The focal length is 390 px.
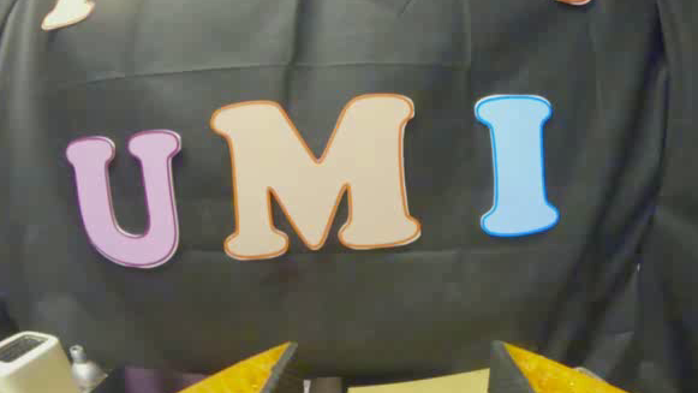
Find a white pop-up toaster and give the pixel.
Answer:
[27, 377]

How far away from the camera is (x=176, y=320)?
2.411 ft

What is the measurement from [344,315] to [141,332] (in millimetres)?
463

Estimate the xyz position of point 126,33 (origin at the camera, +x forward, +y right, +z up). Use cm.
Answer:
(68.0, -49.3, 39.2)

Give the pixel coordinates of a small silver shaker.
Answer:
(83, 368)

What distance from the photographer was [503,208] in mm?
723

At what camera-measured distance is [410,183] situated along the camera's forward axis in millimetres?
716

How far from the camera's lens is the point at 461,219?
28.55 inches

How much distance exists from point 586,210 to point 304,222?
1.917 feet

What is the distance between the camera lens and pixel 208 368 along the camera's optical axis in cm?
74.6

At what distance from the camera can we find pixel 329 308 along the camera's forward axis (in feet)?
2.402

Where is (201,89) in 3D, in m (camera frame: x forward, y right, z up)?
(0.691, -0.287, 0.229)

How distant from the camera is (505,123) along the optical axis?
711mm

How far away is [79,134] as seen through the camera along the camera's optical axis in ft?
2.286

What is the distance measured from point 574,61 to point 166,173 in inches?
34.88

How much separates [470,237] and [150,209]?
629 mm
